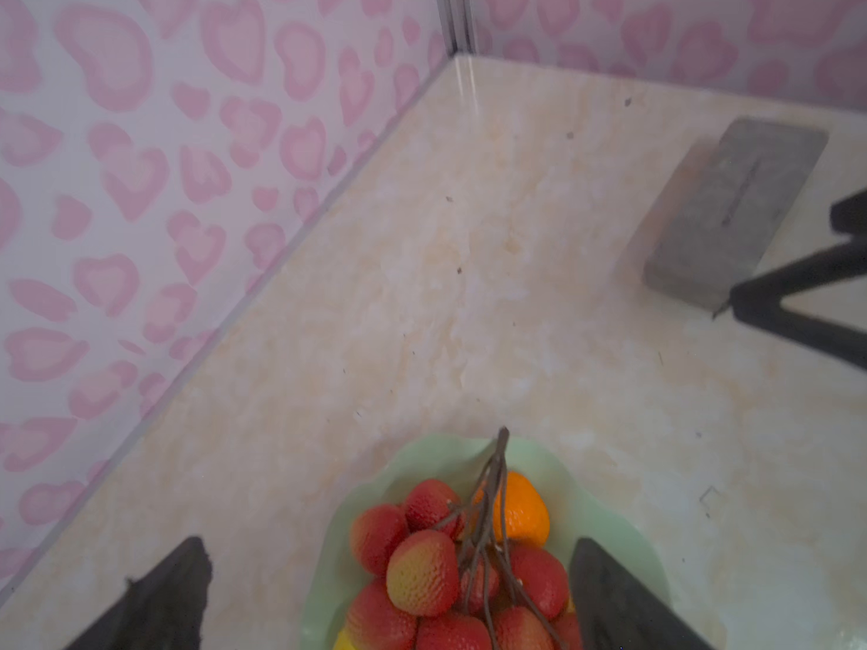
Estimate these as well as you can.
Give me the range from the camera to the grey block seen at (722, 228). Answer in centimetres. The grey block seen at (722, 228) sits about 30.7 centimetres away.
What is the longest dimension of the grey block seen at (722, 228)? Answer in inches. It measures roughly 6.4 inches.
